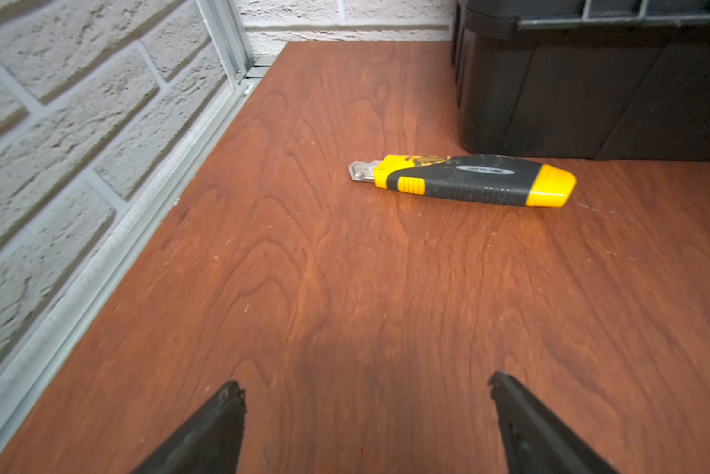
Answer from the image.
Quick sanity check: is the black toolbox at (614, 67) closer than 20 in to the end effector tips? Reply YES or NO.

YES.

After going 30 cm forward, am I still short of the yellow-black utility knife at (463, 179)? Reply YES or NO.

NO.

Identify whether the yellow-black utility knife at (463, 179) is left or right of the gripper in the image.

Right.

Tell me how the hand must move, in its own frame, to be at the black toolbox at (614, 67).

Right: 5.6 in; up: 3.4 in; forward: 5.0 in.

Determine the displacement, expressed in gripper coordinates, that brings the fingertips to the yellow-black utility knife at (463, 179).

Right: 2.5 in; up: 0.8 in; forward: 5.1 in.

